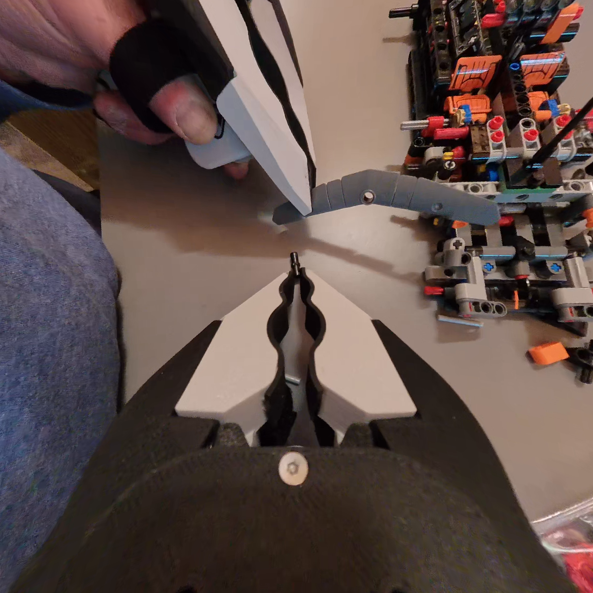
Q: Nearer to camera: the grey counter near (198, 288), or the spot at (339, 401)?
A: The spot at (339, 401)
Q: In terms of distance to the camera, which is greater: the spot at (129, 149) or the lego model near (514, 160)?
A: The spot at (129, 149)
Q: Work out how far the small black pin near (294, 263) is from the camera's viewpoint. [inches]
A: About 6.1 inches
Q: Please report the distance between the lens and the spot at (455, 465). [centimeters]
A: About 5.4 centimeters
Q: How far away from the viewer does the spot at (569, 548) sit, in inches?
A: About 4.4 inches
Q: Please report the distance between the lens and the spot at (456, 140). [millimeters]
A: About 148 millimeters
